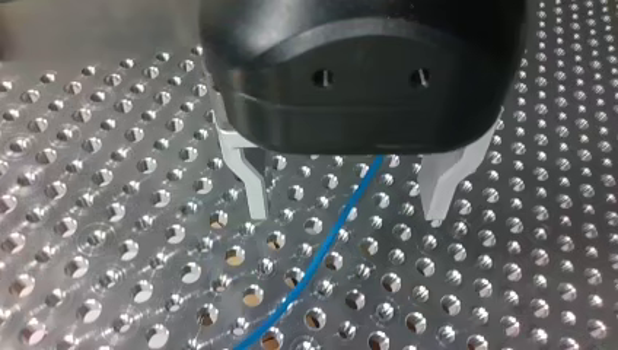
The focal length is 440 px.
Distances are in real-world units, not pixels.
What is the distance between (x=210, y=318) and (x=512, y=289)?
0.141m

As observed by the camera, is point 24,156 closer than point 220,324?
No

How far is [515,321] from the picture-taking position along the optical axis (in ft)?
0.669

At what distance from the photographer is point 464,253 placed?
0.219 metres

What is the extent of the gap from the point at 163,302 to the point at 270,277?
0.146 ft

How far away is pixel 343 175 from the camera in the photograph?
23.2 centimetres

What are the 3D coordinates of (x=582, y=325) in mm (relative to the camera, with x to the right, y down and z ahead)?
(126, 65, 209)

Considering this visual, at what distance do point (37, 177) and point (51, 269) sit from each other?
4.7 centimetres

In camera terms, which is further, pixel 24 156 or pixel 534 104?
pixel 534 104

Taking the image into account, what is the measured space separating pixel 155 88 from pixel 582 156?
0.850ft

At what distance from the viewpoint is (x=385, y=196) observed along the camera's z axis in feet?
0.753

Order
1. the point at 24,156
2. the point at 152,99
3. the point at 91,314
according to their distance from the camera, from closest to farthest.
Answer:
the point at 91,314
the point at 24,156
the point at 152,99

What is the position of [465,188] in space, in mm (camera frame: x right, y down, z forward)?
(83, 0, 242)

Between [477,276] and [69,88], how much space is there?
0.747 feet

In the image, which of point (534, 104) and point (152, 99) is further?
point (534, 104)

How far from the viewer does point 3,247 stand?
181 mm

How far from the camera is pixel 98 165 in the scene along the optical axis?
209 mm

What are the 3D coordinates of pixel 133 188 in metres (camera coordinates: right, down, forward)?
(-0.084, 0.000, 0.206)

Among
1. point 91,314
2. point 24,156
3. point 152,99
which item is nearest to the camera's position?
point 91,314

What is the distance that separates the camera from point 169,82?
0.247 metres

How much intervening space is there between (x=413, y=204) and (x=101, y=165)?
15.4cm

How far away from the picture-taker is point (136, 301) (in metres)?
0.179

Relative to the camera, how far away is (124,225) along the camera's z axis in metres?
0.195
